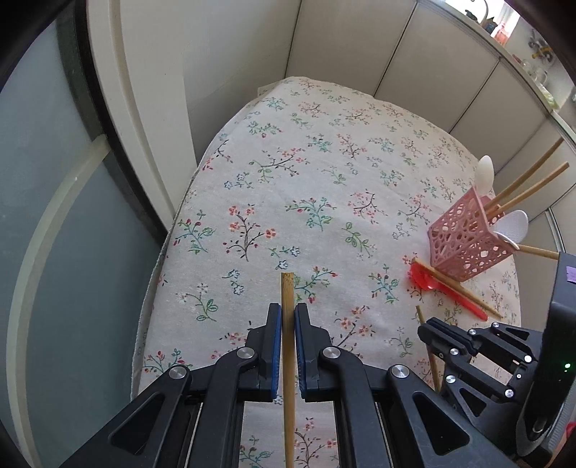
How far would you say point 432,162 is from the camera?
0.348 metres

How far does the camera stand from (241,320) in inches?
7.24

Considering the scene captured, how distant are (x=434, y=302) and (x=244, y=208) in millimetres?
250

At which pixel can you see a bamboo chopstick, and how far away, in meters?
(287,288), 0.123 meters

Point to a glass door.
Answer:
(54, 252)

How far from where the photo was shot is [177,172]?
0.596 feet

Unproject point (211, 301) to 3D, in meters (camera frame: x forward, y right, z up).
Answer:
(0.184, -0.069, -0.043)

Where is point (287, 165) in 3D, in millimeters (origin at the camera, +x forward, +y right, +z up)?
(265, -2, 111)

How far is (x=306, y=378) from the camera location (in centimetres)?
6.7

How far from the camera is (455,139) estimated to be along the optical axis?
16.33 inches

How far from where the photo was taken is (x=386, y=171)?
0.993 ft

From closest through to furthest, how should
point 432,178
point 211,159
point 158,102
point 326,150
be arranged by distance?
1. point 158,102
2. point 211,159
3. point 326,150
4. point 432,178

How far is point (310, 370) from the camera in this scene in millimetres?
70

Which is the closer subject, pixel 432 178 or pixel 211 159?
pixel 211 159

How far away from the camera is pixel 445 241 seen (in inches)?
8.94

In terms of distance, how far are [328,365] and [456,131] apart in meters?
1.176

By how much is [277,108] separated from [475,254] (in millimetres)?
348

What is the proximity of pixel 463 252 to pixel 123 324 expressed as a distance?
0.371 m

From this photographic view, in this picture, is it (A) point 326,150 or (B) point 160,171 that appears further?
(A) point 326,150
